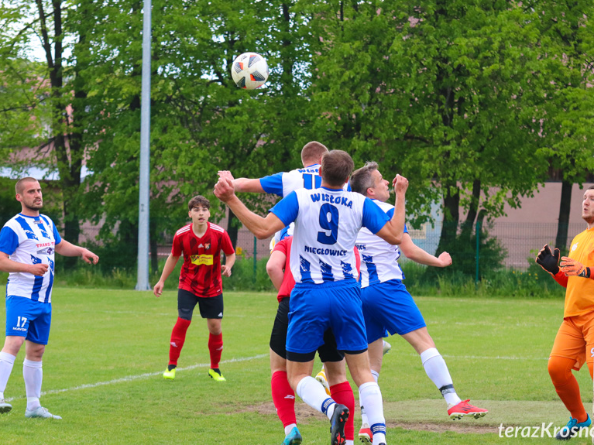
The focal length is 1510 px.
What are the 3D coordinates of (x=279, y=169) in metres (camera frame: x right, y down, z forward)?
(-0.62, -1.83, 52.34)

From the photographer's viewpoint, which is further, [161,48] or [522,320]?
[161,48]

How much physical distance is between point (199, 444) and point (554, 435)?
299 centimetres

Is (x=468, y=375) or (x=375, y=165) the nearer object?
(x=375, y=165)

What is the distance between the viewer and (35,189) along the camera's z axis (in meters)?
13.9

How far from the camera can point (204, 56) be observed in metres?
52.5

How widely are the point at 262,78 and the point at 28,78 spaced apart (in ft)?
130

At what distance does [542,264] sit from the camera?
1236cm

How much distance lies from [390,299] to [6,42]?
46271 millimetres

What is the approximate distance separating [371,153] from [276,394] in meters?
37.6

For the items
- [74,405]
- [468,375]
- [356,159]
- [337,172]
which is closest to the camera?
[337,172]

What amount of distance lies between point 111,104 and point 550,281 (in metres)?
18.8

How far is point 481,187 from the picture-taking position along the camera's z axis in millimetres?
51454

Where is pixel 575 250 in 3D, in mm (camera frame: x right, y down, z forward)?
(2413, 241, 13069)

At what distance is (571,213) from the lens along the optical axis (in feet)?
219

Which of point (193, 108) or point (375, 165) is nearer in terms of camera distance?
point (375, 165)

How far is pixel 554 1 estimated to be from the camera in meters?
49.1

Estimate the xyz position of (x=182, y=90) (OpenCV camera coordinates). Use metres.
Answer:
(-3.96, -4.57, 52.08)

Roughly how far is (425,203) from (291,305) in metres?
39.6

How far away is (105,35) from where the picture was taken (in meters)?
52.1

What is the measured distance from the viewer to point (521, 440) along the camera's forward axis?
40.1 feet

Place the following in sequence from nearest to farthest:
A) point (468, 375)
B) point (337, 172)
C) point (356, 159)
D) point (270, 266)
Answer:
1. point (337, 172)
2. point (270, 266)
3. point (468, 375)
4. point (356, 159)

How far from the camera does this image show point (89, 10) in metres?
55.9
